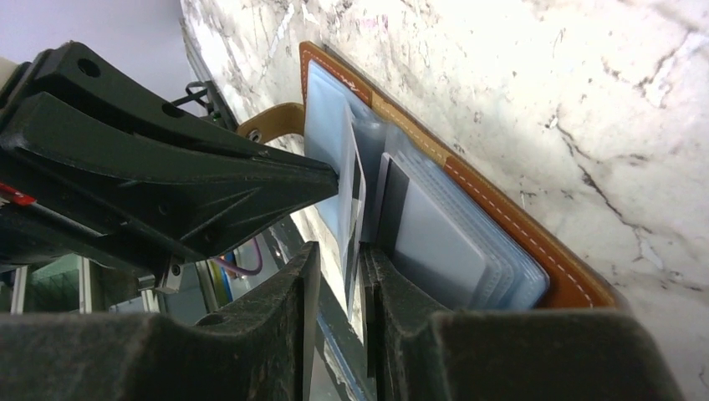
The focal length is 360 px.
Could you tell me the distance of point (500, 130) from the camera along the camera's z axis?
93mm

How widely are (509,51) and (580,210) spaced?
0.040 meters

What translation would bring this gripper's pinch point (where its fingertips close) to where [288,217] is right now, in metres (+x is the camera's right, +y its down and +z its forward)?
(-0.056, -0.005, 0.181)

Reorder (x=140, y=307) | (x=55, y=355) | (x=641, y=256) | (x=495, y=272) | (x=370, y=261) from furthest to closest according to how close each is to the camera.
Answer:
(x=140, y=307) → (x=370, y=261) → (x=495, y=272) → (x=641, y=256) → (x=55, y=355)

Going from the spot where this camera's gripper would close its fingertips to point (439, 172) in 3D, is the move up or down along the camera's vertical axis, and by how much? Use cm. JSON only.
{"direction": "up", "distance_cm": 2.8}

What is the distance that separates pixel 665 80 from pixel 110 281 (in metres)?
2.857

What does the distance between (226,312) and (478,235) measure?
0.065 m

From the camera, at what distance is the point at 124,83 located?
0.149m

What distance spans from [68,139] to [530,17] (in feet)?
0.475

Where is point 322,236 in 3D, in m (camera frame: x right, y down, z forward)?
(-0.024, 0.023, 0.254)

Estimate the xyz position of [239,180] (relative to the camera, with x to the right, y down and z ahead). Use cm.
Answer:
(-5.2, -1.0, 16.0)

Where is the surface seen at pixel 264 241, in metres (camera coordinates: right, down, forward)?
(-0.117, 0.048, 0.459)

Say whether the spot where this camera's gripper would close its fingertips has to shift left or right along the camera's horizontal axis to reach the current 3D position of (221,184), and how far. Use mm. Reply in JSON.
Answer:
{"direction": "left", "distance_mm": 54}

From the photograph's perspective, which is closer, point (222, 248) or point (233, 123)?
point (222, 248)

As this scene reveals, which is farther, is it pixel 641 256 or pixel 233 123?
pixel 233 123

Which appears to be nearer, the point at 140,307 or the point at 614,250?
the point at 614,250

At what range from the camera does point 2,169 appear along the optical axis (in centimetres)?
11.5

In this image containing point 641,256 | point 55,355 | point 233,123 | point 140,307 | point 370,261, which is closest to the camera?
point 55,355

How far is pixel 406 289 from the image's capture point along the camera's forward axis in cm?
9.2

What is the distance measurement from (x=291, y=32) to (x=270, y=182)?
0.297 feet

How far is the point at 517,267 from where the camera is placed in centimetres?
8.9

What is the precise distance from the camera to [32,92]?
0.427 ft

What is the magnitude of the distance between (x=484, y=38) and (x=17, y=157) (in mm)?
149

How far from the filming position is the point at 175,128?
0.155 meters

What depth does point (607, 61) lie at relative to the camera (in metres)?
0.067

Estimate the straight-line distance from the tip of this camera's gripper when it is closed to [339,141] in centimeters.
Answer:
4.9

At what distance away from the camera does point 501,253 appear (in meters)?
0.092
